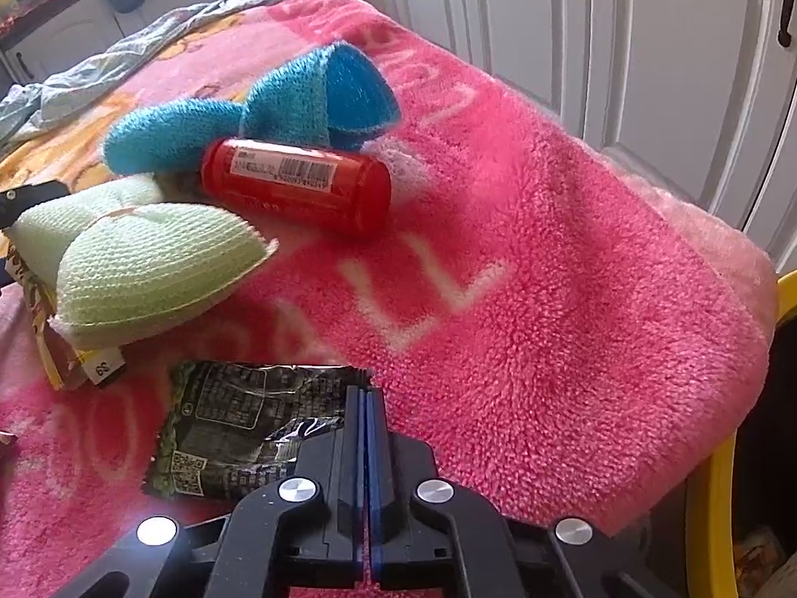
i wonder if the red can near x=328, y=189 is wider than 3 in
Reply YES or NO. NO
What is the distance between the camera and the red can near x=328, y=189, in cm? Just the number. 17.1
